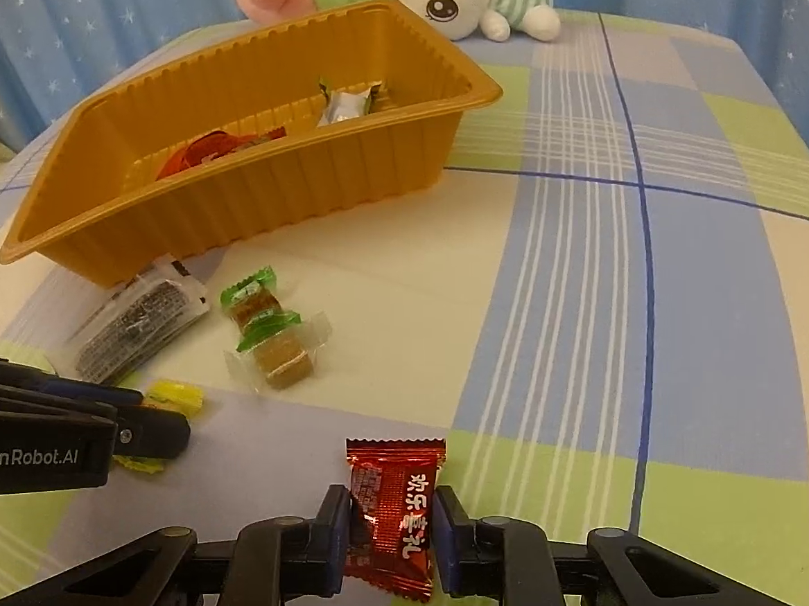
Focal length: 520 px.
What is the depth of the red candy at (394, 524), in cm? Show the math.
Real span ≈ 4.6 cm
Endpoints: (394, 594), (396, 440)
Span in pixels = √((396 − 394)² + (594 − 440)²) = 154 px
Distance from the camera = focal length × real span ÷ span in pixels = 520 × 4.6 ÷ 154 = 15.5 cm
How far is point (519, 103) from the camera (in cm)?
33.3
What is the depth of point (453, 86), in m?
0.247
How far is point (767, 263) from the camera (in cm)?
21.5
